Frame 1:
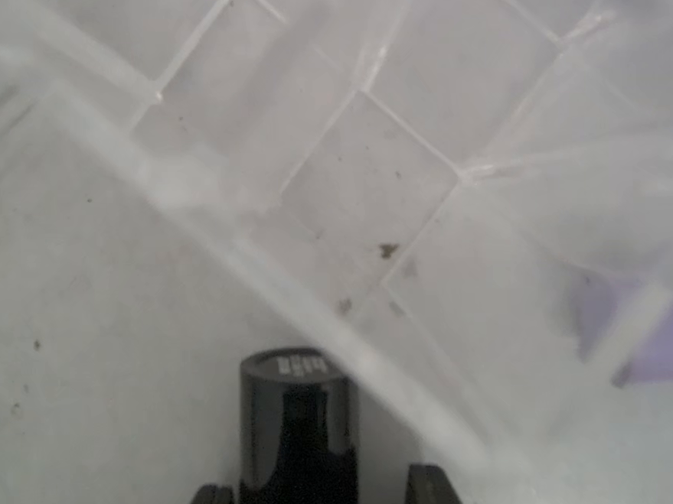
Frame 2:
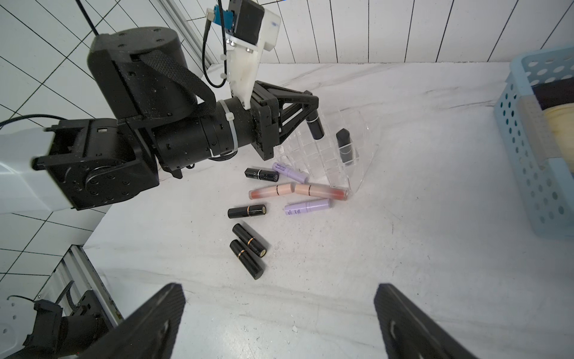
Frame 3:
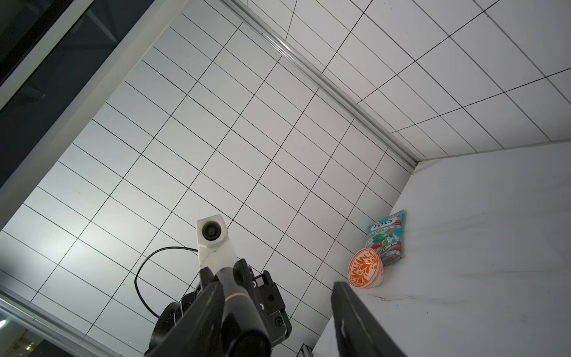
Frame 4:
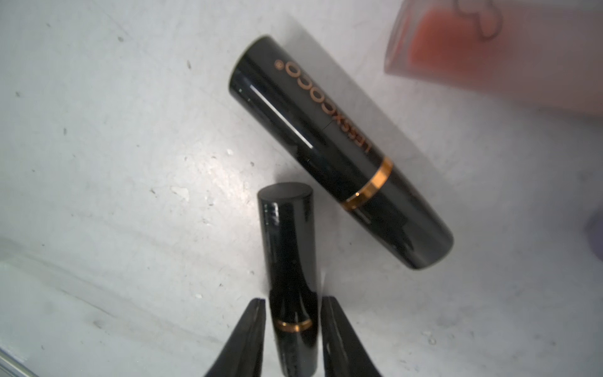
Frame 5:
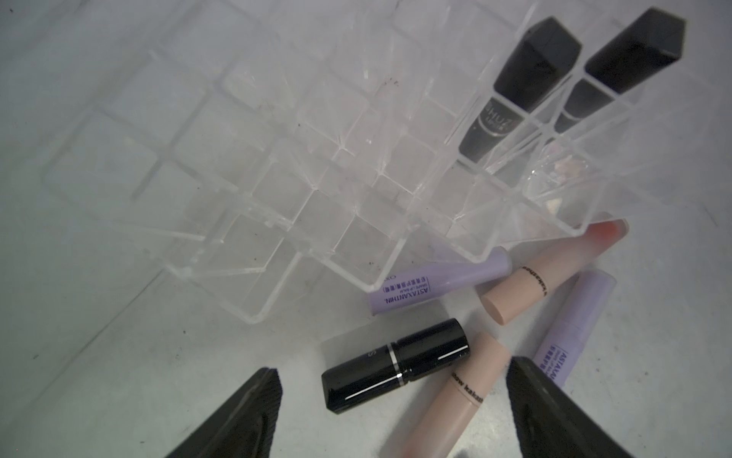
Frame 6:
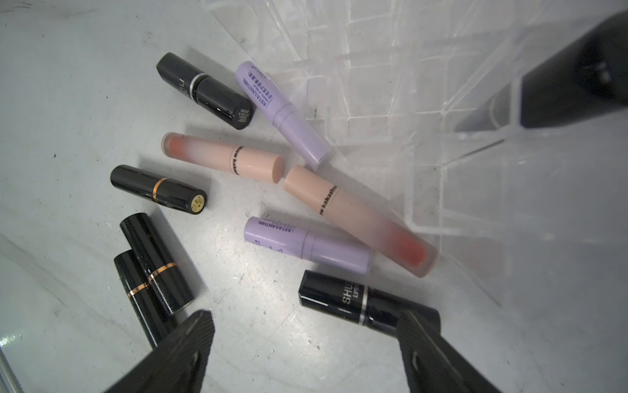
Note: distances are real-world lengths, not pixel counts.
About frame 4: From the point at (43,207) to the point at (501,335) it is 226 mm.
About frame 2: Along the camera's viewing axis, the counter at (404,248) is 286 mm out.
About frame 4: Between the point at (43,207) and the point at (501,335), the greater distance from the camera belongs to the point at (43,207).
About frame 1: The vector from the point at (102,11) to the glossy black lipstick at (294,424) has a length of 73 mm.
